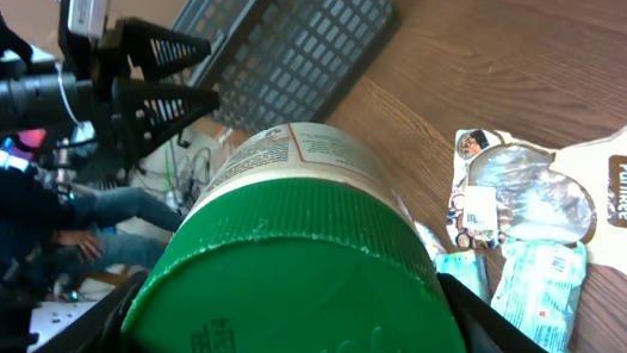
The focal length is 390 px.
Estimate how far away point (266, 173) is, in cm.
8.2
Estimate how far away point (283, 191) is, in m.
0.073
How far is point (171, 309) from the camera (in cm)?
6.4
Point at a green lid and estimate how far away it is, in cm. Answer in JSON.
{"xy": [291, 284], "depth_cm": 6.2}
